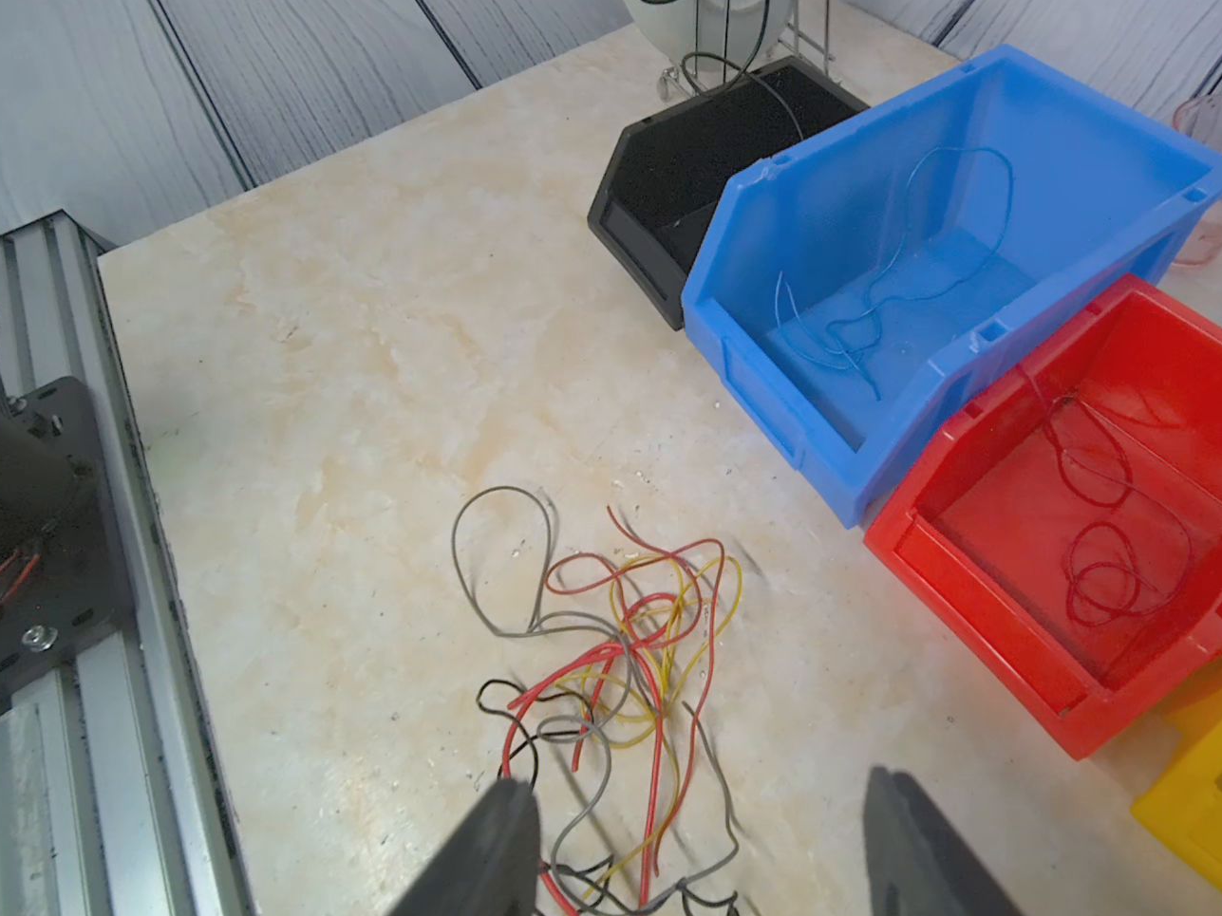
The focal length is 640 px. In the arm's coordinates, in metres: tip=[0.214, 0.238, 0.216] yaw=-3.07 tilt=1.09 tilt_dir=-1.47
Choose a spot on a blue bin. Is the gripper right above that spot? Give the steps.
Blue bin: pixel (890, 229)
Where the gripper would land: (739, 872)
Error right in the image ≈ 0.107 m
Error up in the image ≈ 0.321 m
Image right, in the arm's axes = (cos(yaw), sin(yaw)) = (cos(-3.07), sin(-3.07)) = (-0.997, -0.072)
Image up, in the arm's axes = (-sin(yaw), cos(yaw)) = (0.072, -0.997)
Move = error right × image right + error up × image up = 0.107 × (-0.997, -0.072) + 0.321 × (0.072, -0.997) = (-0.084, -0.328) m
Target = tip + move = (0.214, 0.238) + (-0.084, -0.328) = (0.130, -0.090) m
Length of the move = √((-0.084)² + (-0.328)²) = 0.339 m
Lined up (within 0.02 m)? 0.339 ≥ 0.02, so no
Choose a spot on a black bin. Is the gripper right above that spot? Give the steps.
Black bin: pixel (681, 154)
Where the gripper would land: (739, 872)
Error right in the image ≈ -0.028 m
Error up in the image ≈ 0.382 m
Image right, in the arm's axes = (cos(yaw), sin(yaw)) = (cos(-3.07), sin(-3.07)) = (-0.997, -0.072)
Image up, in the arm's axes = (-sin(yaw), cos(yaw)) = (0.072, -0.997)
Move = error right × image right + error up × image up = -0.028 × (-0.997, -0.072) + 0.382 × (0.072, -0.997) = (0.055, -0.379) m
Target = tip + move = (0.214, 0.238) + (0.055, -0.379) = (0.269, -0.141) m
Length of the move = √(0.055² + (-0.379)²) = 0.383 m
Lined up (within 0.02 m)? 0.383 ≥ 0.02, so no
